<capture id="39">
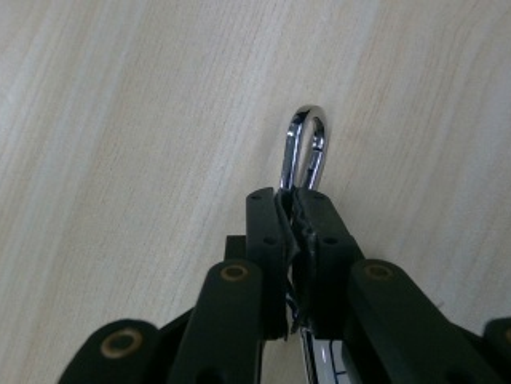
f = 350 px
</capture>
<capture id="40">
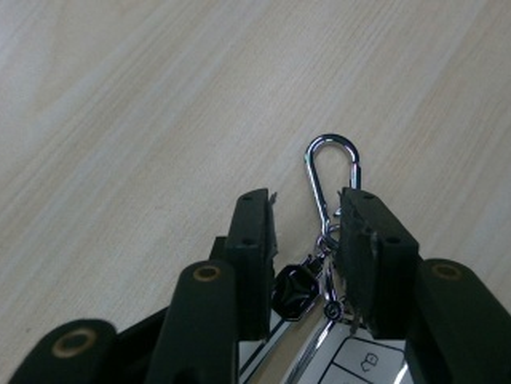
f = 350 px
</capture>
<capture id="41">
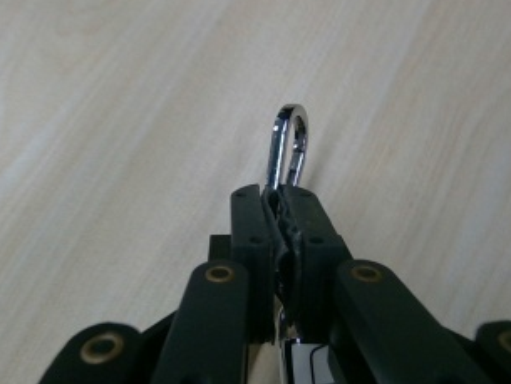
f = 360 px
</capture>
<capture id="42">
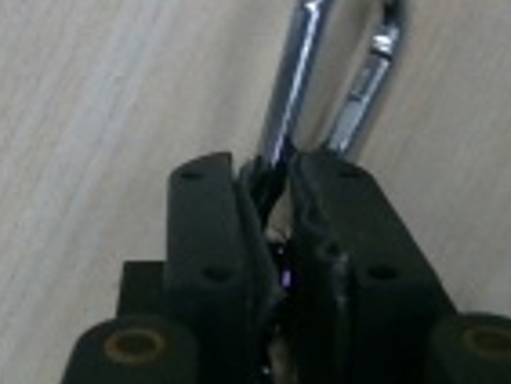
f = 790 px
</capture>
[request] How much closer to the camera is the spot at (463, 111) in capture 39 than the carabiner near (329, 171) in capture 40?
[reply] 2.6 cm.
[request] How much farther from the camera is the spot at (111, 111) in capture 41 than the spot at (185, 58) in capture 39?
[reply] 3.0 cm.
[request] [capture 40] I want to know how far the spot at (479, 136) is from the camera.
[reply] Approximately 13.4 cm.
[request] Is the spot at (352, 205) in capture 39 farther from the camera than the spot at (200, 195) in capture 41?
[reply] No.
